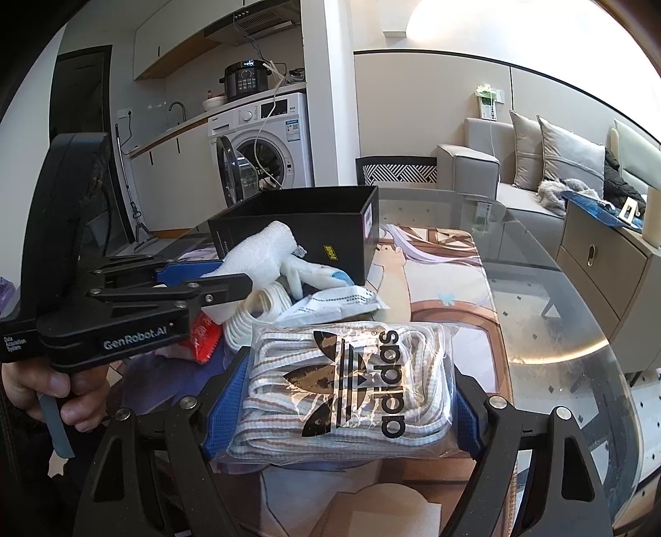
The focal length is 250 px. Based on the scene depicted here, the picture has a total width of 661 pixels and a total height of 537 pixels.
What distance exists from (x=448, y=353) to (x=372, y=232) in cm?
20.7

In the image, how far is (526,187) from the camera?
1054mm

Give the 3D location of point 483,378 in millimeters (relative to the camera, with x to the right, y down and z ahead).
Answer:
(98, 64, 148)

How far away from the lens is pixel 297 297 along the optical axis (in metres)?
0.23

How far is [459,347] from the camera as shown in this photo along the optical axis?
17.4 cm

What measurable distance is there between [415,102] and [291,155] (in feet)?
2.92

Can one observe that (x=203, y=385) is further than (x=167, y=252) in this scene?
No

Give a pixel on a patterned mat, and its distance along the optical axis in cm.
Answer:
(446, 281), 24.7 cm

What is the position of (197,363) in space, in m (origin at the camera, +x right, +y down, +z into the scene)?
(-0.119, 0.063, 0.177)

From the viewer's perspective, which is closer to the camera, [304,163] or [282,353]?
[282,353]

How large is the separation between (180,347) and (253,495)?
12.9 centimetres

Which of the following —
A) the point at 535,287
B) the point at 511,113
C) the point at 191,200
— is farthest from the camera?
the point at 191,200

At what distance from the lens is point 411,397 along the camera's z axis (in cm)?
8.1

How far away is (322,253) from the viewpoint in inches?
9.53

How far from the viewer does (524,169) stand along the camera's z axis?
40.53 inches

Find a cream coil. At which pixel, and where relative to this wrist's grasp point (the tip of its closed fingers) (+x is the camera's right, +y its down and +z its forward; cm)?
(244, 326), offset (-7.5, -0.6, 5.0)

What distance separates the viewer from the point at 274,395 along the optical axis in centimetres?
8.7

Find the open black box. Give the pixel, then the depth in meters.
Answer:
(298,223), 0.231 meters

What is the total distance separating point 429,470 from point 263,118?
139.3cm

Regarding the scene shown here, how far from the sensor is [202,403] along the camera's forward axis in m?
0.07
